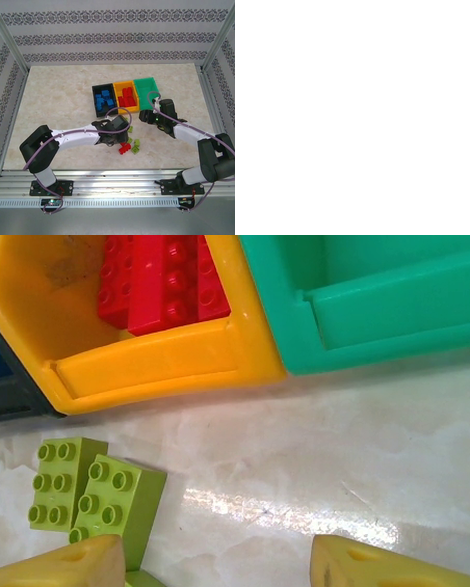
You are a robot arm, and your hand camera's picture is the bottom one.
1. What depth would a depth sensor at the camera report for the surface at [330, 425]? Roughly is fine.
About 0.17 metres.
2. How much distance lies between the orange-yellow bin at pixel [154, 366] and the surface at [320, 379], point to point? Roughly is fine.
About 0.07 metres.
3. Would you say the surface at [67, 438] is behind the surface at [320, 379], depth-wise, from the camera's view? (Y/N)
Y.
